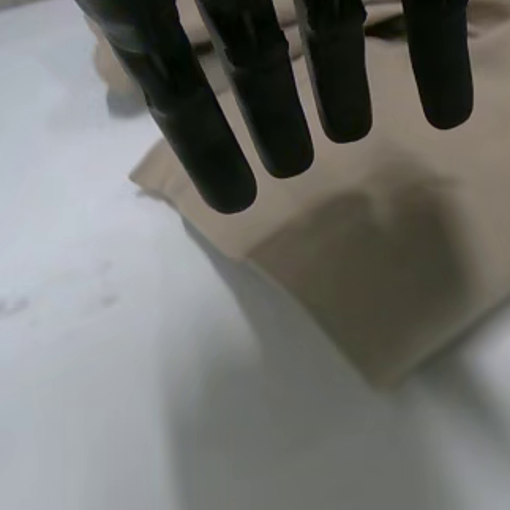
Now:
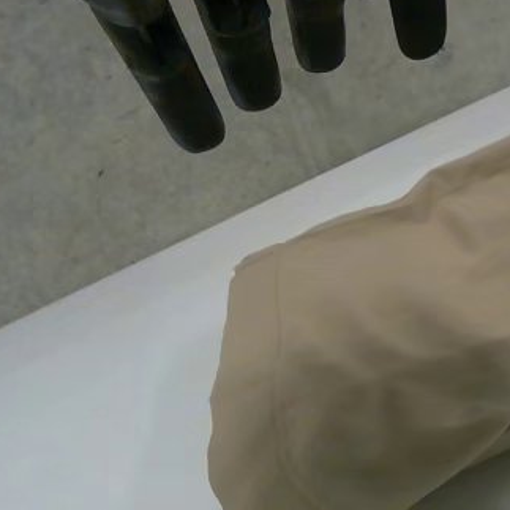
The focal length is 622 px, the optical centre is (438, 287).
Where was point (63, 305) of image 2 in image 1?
[49, 6]
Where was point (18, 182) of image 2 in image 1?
out of view
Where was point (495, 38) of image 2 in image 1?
out of view
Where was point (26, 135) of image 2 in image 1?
out of view
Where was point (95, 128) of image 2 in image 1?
out of view
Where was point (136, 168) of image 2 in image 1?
out of view
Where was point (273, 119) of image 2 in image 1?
out of view
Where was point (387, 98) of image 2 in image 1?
out of view
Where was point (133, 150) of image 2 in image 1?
out of view
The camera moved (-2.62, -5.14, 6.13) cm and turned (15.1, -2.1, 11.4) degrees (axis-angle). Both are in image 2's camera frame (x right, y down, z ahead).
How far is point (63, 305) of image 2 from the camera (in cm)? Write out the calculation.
Same point in image 1: (49, 6)
Lens distortion: too large to triangulate
Depth ≈ 63.5 cm
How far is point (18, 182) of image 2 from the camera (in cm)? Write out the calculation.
Same point in image 1: out of view, so can't triangulate
Depth ≈ 60.9 cm
